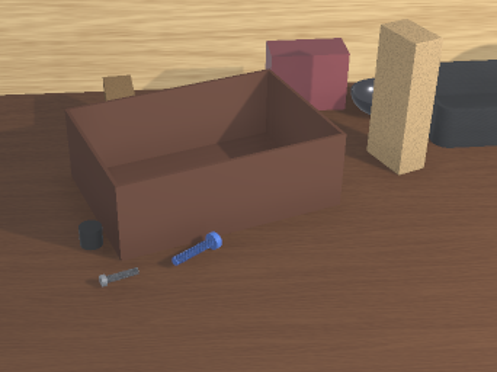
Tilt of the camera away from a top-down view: 58°
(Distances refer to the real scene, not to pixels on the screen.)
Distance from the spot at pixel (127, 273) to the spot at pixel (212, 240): 10.4 cm
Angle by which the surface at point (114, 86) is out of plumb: 90°
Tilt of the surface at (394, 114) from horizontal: 90°
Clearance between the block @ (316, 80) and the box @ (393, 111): 11.1 cm
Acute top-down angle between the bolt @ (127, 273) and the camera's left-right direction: 28°
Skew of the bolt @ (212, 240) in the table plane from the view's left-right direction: 44°
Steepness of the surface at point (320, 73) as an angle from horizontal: 90°
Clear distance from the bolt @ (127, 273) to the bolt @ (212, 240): 3.9 cm
